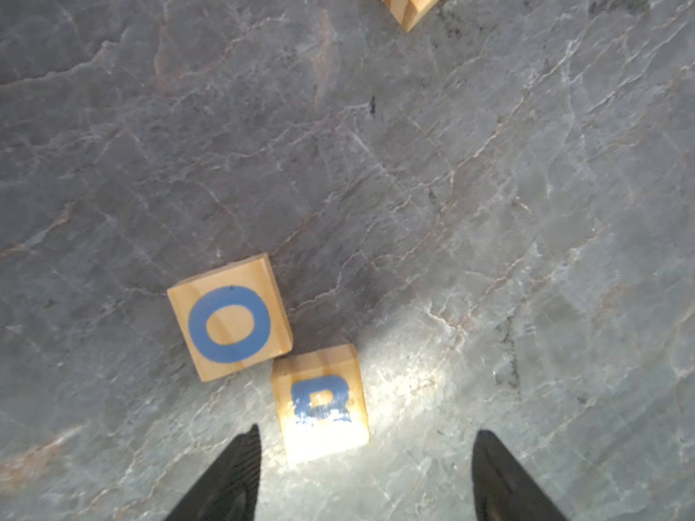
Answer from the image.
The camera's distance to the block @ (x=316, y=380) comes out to 116 millimetres.
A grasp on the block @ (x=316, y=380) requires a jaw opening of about 29 millimetres.
